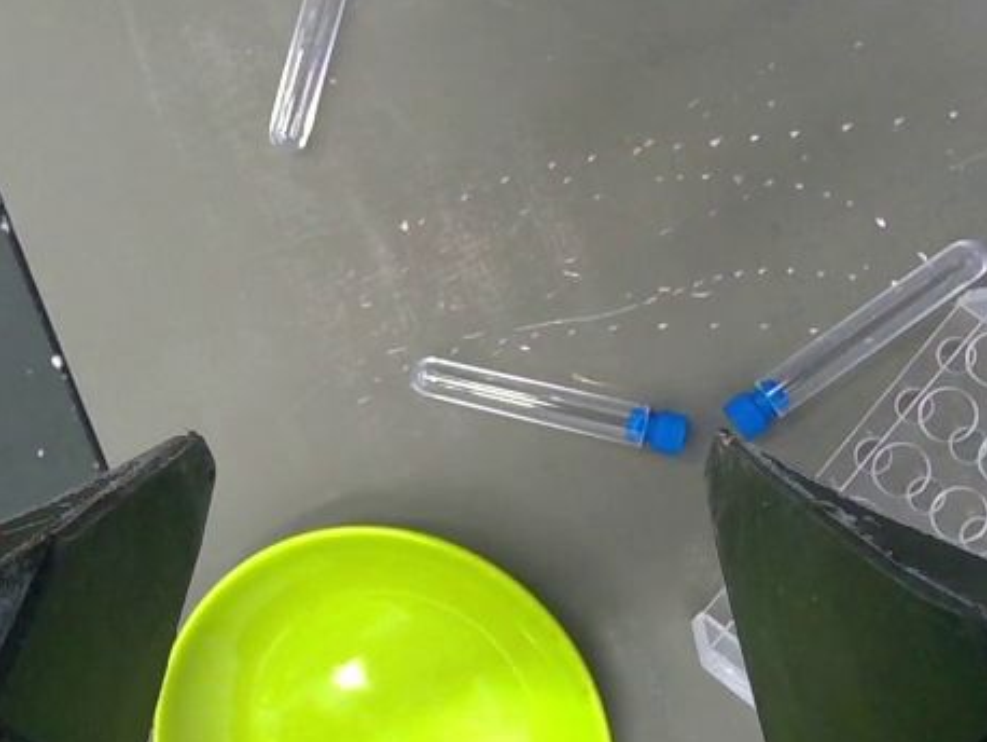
> Mirror this picture across its vertical midline: is the blue cap at pixel (662,430) now left or right of centre?
left
> Left or right: which direction should I push the blue cap at pixel (662,430) to close its gap with the photo's centre line?
left
